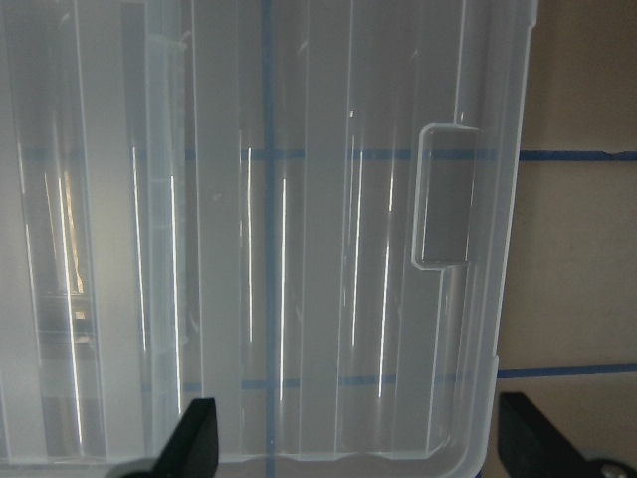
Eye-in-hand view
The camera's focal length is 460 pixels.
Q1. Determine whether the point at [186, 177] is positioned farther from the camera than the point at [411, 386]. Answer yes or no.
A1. No

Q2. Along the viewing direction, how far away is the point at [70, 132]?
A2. 42.3 cm

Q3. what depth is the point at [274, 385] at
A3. 49.3 cm

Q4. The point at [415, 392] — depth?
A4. 51.1 cm

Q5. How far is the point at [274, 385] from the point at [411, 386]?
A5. 15.0 cm

